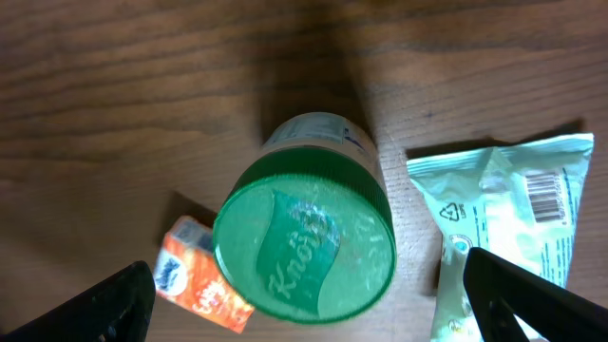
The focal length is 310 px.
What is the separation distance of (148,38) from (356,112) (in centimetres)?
12.1

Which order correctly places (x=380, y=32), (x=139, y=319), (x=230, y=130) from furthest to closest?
(x=230, y=130) > (x=380, y=32) > (x=139, y=319)

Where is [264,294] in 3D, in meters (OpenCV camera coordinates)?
(-0.014, 0.048, 0.117)

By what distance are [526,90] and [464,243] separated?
83 mm

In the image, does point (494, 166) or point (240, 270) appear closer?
point (240, 270)

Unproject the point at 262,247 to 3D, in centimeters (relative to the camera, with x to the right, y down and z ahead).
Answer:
(-1.4, 2.8, 10.9)

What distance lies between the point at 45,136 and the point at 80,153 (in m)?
0.025

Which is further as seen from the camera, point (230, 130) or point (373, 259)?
point (230, 130)

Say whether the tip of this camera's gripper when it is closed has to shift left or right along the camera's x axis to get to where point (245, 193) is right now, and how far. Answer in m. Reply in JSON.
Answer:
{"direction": "left", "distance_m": 0.018}

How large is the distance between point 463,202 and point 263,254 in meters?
0.107

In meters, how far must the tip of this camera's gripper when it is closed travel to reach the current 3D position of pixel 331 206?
0.025

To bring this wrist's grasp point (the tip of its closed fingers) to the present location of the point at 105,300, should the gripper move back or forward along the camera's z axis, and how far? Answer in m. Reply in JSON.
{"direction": "back", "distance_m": 0.023}

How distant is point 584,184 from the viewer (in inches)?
6.56

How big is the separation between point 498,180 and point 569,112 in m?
0.050

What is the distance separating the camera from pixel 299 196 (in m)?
0.099

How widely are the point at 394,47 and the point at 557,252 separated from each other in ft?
0.424

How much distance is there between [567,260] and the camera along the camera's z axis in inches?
5.97

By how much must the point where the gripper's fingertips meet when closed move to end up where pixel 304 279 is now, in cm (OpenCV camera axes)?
(0.1, 0.5, 1.6)

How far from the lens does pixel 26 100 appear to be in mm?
194

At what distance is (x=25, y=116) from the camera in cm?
19.9

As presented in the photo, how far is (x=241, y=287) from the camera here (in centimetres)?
11.8

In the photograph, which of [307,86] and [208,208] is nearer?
[307,86]

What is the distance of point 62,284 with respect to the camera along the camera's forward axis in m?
0.262

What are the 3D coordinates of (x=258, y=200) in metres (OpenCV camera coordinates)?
(-0.014, 0.010, 0.102)

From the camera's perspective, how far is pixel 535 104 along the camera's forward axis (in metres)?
0.154

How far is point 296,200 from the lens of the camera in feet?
0.328

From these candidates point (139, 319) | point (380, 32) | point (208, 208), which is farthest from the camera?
point (208, 208)
